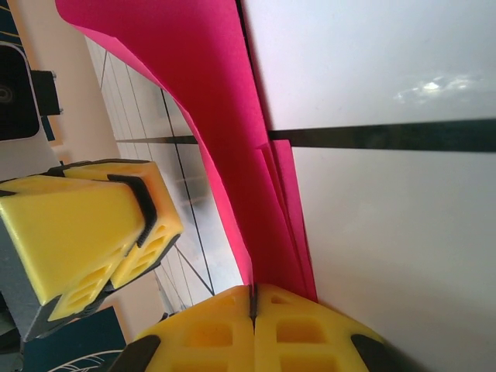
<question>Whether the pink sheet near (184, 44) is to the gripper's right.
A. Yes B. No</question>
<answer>B.</answer>
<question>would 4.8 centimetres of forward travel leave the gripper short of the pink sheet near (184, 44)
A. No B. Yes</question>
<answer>A.</answer>
